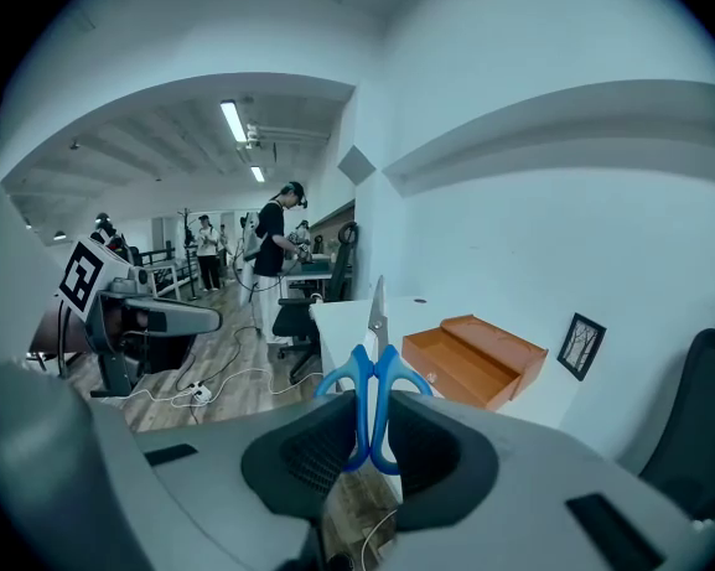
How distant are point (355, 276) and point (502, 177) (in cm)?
126.0

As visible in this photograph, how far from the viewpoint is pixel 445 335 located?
48.1cm

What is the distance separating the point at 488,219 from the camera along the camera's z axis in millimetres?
651

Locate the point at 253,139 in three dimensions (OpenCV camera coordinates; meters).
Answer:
(-2.103, -2.935, 2.984)

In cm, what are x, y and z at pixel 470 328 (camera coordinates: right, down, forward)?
(32.0, 12.1, 46.8)

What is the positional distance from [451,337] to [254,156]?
219.94 inches

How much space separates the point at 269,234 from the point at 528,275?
1.917 m

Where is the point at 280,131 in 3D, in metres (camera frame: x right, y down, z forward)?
(-1.501, -2.958, 2.931)

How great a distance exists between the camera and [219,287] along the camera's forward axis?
4068mm

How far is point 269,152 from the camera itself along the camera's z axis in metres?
3.854

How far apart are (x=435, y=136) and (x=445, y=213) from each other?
0.376 meters

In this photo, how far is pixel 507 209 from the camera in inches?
22.31

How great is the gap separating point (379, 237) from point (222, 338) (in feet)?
7.176

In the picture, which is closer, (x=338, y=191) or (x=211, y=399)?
(x=211, y=399)

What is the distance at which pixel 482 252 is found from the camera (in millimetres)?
694

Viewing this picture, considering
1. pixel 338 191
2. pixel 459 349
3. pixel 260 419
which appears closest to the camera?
pixel 260 419

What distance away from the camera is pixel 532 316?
0.494 meters

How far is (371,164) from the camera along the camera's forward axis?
114.0 centimetres

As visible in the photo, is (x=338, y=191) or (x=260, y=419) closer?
(x=260, y=419)

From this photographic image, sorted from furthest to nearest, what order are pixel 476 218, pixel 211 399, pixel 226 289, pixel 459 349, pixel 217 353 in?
pixel 226 289, pixel 217 353, pixel 211 399, pixel 476 218, pixel 459 349

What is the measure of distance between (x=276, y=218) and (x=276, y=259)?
400 millimetres

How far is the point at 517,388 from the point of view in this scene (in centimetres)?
27.2

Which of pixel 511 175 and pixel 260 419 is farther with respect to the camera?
pixel 511 175
